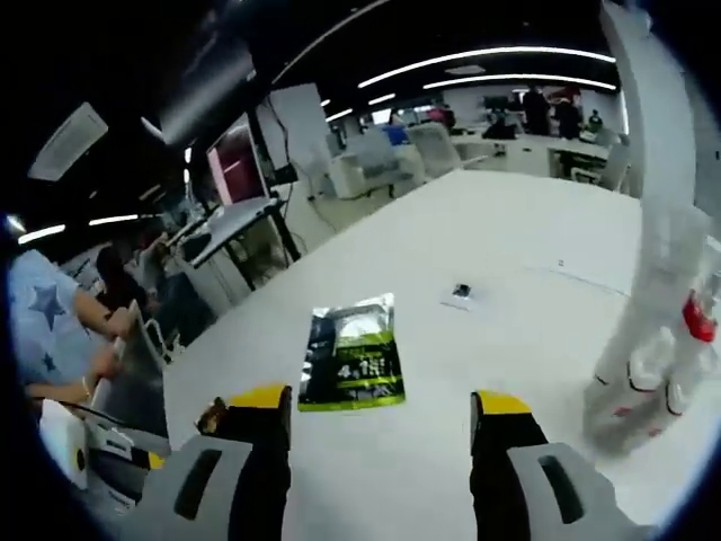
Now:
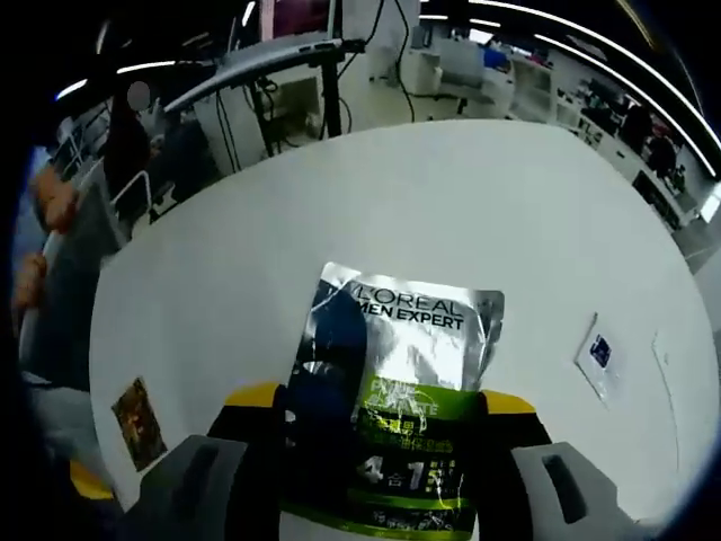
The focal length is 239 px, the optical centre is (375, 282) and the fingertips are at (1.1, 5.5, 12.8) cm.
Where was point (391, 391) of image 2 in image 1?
[347, 340]
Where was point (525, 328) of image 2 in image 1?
[412, 300]
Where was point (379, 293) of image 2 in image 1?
[337, 312]
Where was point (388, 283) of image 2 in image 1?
[340, 308]
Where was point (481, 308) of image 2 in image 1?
[382, 301]
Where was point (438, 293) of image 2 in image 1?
[363, 304]
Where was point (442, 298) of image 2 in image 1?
[364, 305]
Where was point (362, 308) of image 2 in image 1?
[332, 319]
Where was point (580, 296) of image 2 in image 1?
[450, 268]
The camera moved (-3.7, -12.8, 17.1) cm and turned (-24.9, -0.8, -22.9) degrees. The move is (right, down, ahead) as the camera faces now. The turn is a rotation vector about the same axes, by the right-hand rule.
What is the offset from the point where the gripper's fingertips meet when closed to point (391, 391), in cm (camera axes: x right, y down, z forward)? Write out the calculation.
In image 1: (347, 340)
Lens distortion: small
With the camera's turn undone = (347, 340) rotated by (24.9, 0.8, 22.9) degrees = (351, 222)
Disparity in y = 222 - 391 = -169 px
Pixels from centre = 222 - 282 = -60 px
Depth = (focal length · move down - pixels from centre · move ahead) / disparity = (239 · (-12.8) - (-60) · 17.1) / (-169) = (-3059.2 - (-1026)) / (-169) = -2033.2 / (-169) = 12.0 cm
Right of the camera ≈ 0.8 cm
Down from the camera ≈ 5.9 cm
From the fingertips = (right, down, depth) - fingertips = (0.8, 5.9, 12.0) - (1.1, 5.5, 12.8) = (-0.3, 0.4, -0.8) cm
Between the fingers? yes
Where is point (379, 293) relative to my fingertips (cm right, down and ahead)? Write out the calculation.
In image 1: (337, 312)
Lens distortion: small
With the camera's turn undone = (337, 312) rotated by (24.9, 0.8, 22.9) degrees = (351, 191)
Disparity in y = 191 - 293 = -102 px
Pixels from centre = 191 - 282 = -91 px
Depth = (focal length · move down - pixels from centre · move ahead) / disparity = (239 · (-12.8) - (-91) · 17.1) / (-102) = (-3059.2 - (-1556.1)) / (-102) = -1503.1 / (-102) = 14.7 cm
Right of the camera = (x - centre x) · depth / focal length = (379 - 375) · 14.7 / 239 = 0.2 cm
Down from the camera = (y - centre y) · depth / focal length = (293 - 282) · 14.7 / 239 = 0.7 cm
From the fingertips = (right, down, depth) - fingertips = (0.2, 0.7, 14.7) - (1.1, 5.5, 12.8) = (-0.9, -4.8, 1.9) cm
Between the fingers? no
